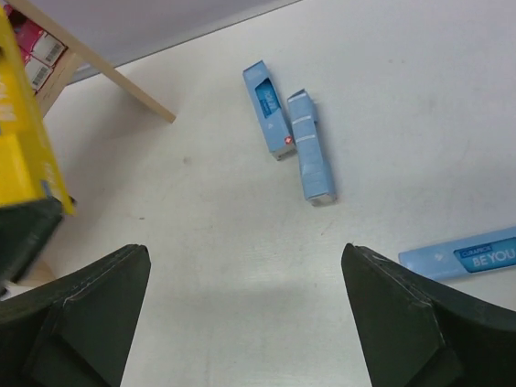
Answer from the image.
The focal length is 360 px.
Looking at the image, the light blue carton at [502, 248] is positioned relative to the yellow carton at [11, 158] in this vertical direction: down.
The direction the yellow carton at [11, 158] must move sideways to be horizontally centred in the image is right.
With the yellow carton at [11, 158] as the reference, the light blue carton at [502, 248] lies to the right in the picture.
